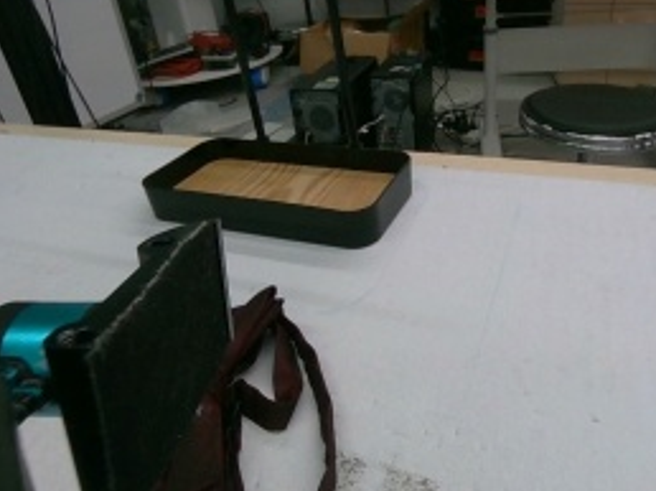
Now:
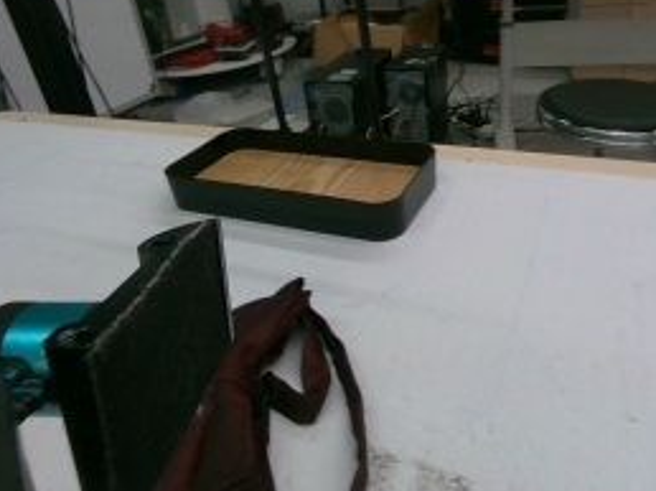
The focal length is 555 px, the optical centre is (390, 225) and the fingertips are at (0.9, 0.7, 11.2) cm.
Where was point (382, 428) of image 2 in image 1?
[351, 433]
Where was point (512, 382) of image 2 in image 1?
[480, 386]
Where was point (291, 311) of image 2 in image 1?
[263, 319]
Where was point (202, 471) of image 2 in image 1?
[171, 479]
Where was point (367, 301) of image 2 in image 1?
[340, 308]
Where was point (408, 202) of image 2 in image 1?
[382, 209]
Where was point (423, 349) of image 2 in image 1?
[394, 355]
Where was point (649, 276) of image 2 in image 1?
[617, 279]
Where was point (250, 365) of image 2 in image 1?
[222, 373]
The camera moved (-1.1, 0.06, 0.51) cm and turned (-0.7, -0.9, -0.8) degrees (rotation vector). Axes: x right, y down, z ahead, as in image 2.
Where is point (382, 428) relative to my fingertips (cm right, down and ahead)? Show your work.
In image 1: (351, 433)
Lens distortion: small
Corrected for the turn = (351, 433) rotated by (0.7, 0.9, 0.8) degrees = (357, 425)
Parallax in x = 357 − 382 = -25 px
Pixels from centre = 357 − 390 = -33 px
Depth = (focal length × move right − pixels from centre × move ahead) ÷ parallax = (555 × (-1.1) − (-33) × 0.51) ÷ (-25) = (-610.5 − (-16.83)) ÷ (-25) = -593.67 ÷ (-25) = 23.7 cm
Right of the camera = (x − centre x) × depth ÷ focal length = (382 − 390) × 23.7 ÷ 555 = -0.3 cm
Down from the camera = (y − centre y) × depth ÷ focal length = (428 − 225) × 23.7 ÷ 555 = 8.7 cm
Offset = (right, down, depth) − fingertips = (-0.3, 8.7, 23.7) − (0.9, 0.7, 11.2) = (-1.2, 8.0, 12.5) cm
Between the fingers? no
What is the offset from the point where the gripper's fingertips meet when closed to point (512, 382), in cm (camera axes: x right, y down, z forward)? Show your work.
In image 1: (480, 386)
Lens distortion: small
Corrected for the turn = (480, 386) rotated by (0.7, 0.9, 0.8) degrees = (486, 380)
Parallax in x = 486 − 512 = -26 px
Pixels from centre = 486 − 390 = 96 px
Depth = (focal length × move right − pixels from centre × move ahead) ÷ parallax = (555 × (-1.1) − 96 × 0.51) ÷ (-26) = (-610.5 − 48.96) ÷ (-26) = -659.46 ÷ (-26) = 25.4 cm
Right of the camera = (x − centre x) × depth ÷ focal length = (512 − 390) × 25.4 ÷ 555 = 5.6 cm
Down from the camera = (y − centre y) × depth ÷ focal length = (382 − 225) × 25.4 ÷ 555 = 7.2 cm
Offset = (right, down, depth) − fingertips = (5.6, 7.2, 25.4) − (0.9, 0.7, 11.2) = (4.7, 6.5, 14.2) cm
Between the fingers? no
